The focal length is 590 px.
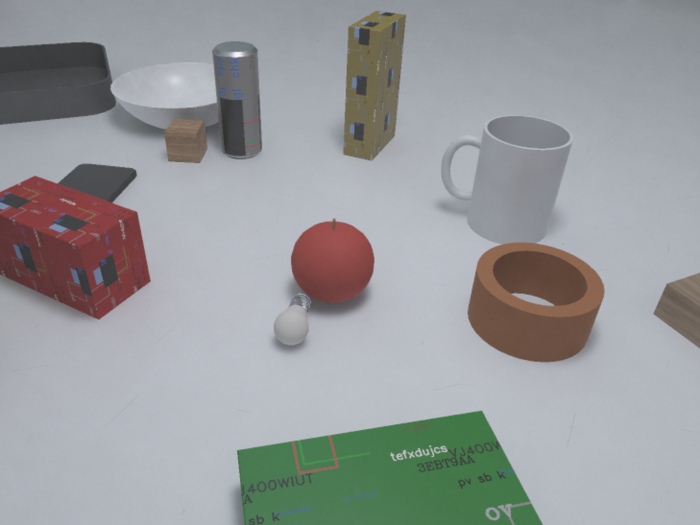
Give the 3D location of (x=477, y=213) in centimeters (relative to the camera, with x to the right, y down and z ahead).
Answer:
(13.4, -5.1, 62.7)

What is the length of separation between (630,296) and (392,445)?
31.5 cm

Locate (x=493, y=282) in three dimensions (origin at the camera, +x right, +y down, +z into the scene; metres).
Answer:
(0.116, 0.016, 0.487)

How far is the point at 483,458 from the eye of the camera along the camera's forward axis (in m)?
0.362

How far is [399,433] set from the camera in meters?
0.375

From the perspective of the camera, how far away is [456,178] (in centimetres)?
74.1

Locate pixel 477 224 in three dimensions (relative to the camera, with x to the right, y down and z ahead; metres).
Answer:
(0.135, -0.040, 0.631)

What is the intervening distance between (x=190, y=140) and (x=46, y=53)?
45.2cm

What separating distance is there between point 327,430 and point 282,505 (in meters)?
0.091

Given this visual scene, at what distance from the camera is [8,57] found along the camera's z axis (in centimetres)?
96.8

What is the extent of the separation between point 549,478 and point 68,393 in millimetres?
344

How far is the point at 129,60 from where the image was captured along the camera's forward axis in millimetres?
1062

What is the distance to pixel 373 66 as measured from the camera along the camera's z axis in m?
0.702

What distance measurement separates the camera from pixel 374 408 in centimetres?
43.5

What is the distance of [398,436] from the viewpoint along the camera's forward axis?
373mm

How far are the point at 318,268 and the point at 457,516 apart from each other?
227 mm

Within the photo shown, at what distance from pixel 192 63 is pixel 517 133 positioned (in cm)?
52.0

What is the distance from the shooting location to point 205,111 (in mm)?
771
